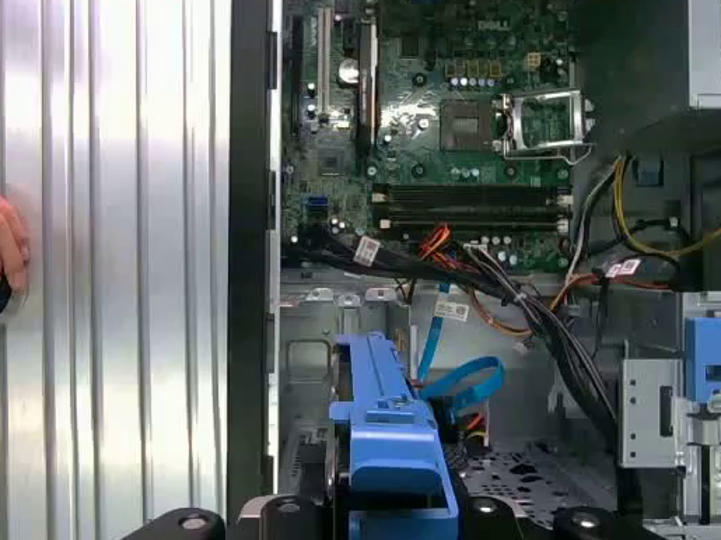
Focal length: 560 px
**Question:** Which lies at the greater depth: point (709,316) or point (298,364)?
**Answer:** Point (298,364), it's more distant.

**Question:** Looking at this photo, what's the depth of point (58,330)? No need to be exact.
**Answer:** About 45 cm from the camera.

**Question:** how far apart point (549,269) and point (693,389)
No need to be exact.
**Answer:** It comes to 17 cm.

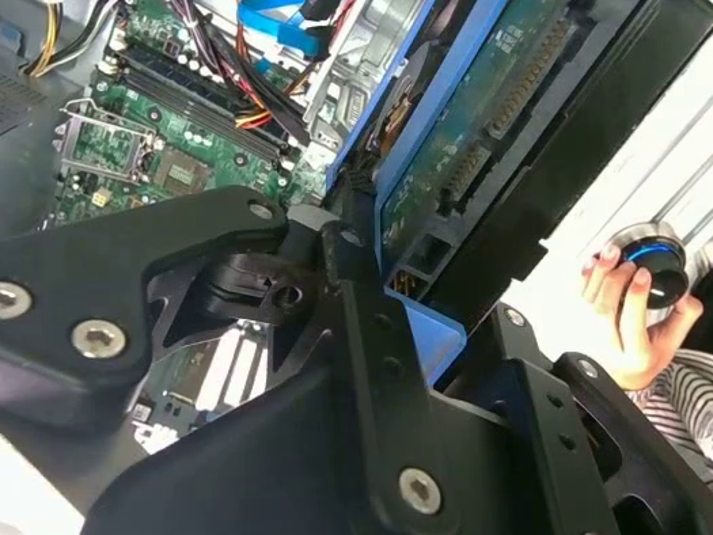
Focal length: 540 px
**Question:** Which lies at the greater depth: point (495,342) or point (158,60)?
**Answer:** Point (158,60), it's more distant.

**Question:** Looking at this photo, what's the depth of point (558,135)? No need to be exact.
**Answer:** About 10 cm from the camera.

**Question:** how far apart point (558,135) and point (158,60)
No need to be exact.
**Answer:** It comes to 37 cm.

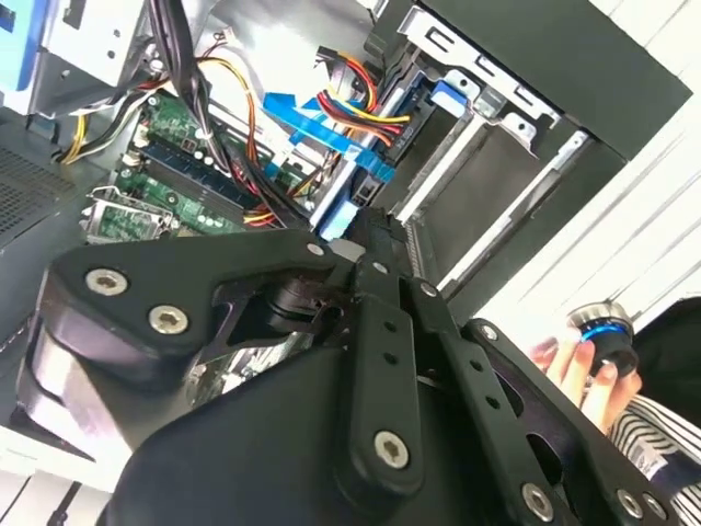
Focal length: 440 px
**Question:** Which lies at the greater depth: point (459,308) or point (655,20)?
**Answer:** Point (655,20), it's more distant.

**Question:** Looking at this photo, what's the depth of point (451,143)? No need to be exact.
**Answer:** About 22 cm from the camera.

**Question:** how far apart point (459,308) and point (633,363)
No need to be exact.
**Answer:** It comes to 29 cm.

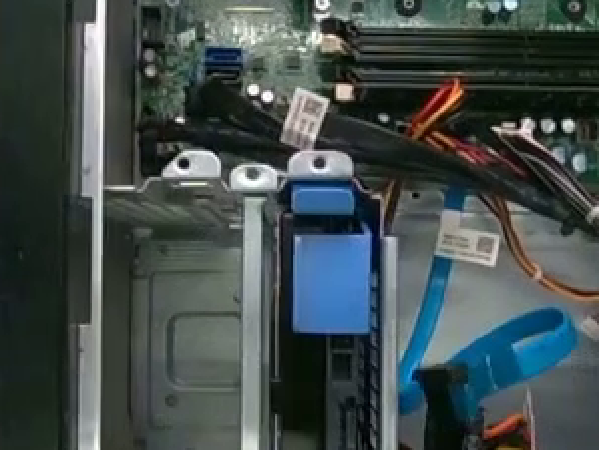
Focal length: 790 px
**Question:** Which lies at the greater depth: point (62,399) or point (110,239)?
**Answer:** Point (110,239), it's more distant.

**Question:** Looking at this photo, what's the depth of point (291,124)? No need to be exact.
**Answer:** About 28 cm from the camera.

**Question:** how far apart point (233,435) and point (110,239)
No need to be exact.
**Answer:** It comes to 11 cm.

